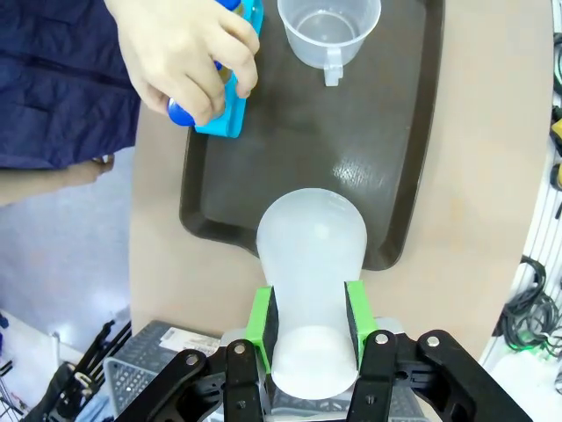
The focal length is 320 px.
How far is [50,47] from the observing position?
281 mm

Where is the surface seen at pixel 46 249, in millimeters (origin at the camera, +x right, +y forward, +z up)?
(-1406, 1528, -197)

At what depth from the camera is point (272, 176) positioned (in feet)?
1.310

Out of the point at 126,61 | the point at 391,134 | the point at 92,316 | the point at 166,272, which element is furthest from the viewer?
the point at 92,316

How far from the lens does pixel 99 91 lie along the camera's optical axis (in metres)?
0.403

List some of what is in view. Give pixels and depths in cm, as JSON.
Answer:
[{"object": "flask", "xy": [312, 265], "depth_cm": 16.6}]

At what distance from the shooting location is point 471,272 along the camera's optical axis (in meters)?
0.410

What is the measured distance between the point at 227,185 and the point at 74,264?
63.21 inches

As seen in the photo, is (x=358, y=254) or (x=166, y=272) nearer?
(x=358, y=254)

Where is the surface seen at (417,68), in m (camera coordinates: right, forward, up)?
(0.171, 0.351, 0.188)

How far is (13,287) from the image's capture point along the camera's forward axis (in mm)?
1645

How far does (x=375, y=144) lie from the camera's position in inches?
14.92

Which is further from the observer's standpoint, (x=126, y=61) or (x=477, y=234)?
(x=477, y=234)

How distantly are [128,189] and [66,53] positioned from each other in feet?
3.843

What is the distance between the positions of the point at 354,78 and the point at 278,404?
410 mm

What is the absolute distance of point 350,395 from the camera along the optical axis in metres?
0.374

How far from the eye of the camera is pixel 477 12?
325 millimetres

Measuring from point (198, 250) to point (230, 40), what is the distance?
302 mm
